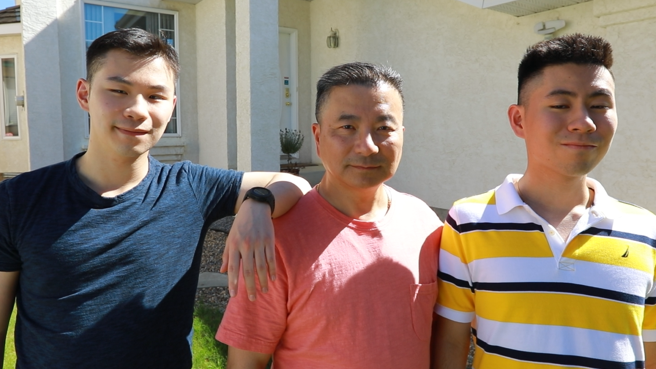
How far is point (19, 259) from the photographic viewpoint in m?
1.37

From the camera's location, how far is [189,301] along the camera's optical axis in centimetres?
163

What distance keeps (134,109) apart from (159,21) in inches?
308

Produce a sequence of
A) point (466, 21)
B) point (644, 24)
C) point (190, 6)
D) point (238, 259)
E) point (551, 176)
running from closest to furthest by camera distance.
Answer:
point (238, 259) → point (551, 176) → point (644, 24) → point (466, 21) → point (190, 6)

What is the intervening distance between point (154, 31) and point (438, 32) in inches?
212

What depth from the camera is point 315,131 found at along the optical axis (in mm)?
1511

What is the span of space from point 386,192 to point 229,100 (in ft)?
20.8

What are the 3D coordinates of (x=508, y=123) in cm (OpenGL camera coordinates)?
(230, 79, -566)

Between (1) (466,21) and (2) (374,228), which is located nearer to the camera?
(2) (374,228)

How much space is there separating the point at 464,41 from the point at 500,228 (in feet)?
17.0

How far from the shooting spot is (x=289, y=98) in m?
8.55

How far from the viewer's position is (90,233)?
4.66 ft

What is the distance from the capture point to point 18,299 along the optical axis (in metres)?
1.42

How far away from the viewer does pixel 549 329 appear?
53.2 inches

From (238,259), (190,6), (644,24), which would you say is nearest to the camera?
(238,259)

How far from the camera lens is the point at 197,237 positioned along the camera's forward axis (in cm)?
167

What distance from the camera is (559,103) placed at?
4.76 ft

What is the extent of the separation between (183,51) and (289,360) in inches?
322

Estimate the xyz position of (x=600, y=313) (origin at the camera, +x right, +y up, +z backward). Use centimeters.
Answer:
(80, -38, -135)

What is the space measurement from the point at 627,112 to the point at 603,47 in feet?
12.6

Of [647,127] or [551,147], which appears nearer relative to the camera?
[551,147]

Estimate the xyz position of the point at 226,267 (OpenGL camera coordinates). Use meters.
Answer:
(-0.30, -0.24, -1.29)

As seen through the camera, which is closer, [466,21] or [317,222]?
[317,222]
